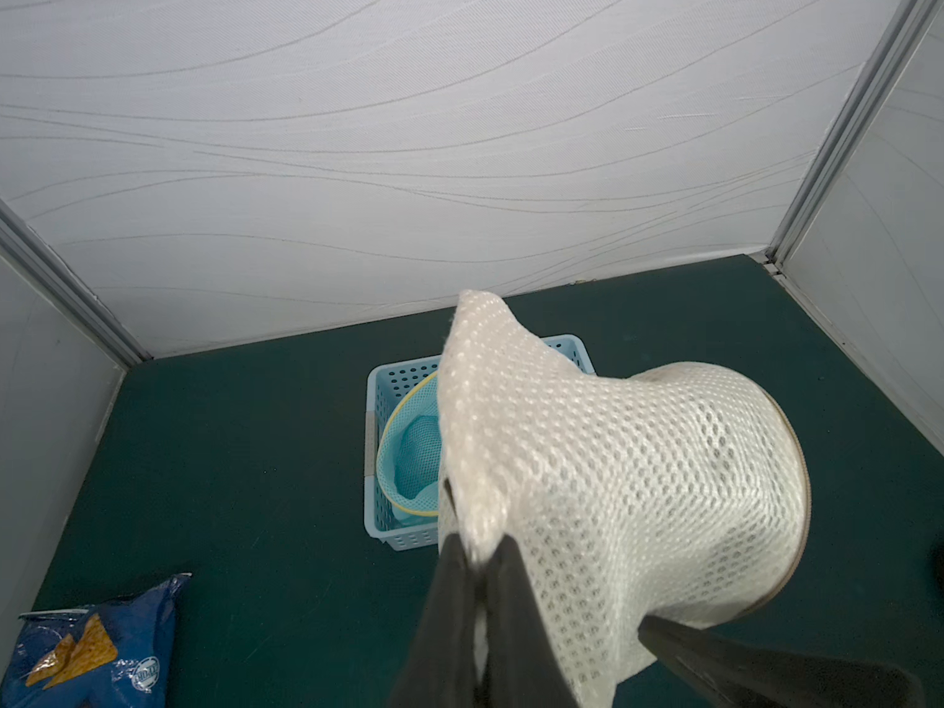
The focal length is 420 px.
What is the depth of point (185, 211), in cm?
56.1
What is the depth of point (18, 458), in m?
0.545
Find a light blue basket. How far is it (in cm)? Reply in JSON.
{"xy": [395, 378], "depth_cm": 57.6}
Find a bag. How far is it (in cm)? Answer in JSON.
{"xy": [89, 654], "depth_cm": 40.3}
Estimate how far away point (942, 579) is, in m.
0.446
